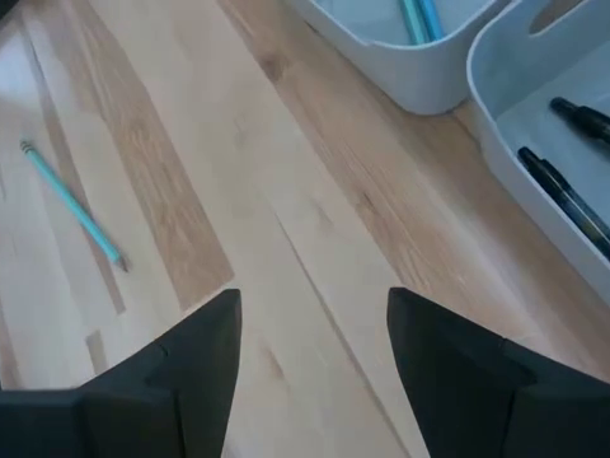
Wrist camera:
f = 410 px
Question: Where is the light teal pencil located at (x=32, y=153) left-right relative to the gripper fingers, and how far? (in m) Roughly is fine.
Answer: Left by 0.23 m

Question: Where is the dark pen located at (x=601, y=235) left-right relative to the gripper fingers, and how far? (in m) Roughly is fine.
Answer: Right by 0.14 m

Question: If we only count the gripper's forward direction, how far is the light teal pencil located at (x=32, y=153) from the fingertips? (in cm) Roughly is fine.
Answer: Roughly 28 cm

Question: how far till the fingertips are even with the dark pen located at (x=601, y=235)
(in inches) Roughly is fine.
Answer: Roughly 3 in

